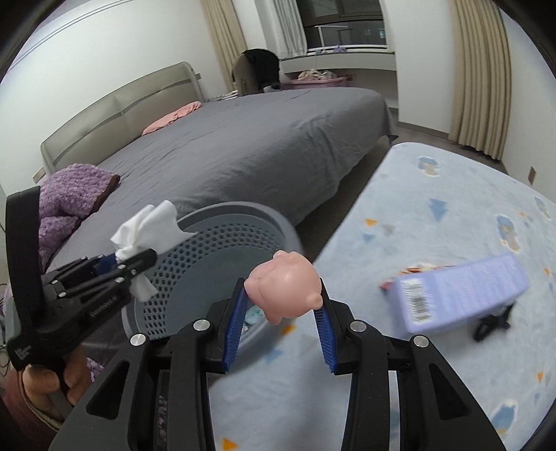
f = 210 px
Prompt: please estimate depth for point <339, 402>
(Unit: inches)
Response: 5.3 inches.

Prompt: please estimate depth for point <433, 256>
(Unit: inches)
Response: 8.2 inches.

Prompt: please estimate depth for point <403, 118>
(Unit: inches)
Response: 60.3 inches.

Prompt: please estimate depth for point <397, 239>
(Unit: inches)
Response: 9.4 inches.

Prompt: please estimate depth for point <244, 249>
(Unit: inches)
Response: 15.3 inches.

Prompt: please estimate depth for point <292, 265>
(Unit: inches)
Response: 3.9 inches.

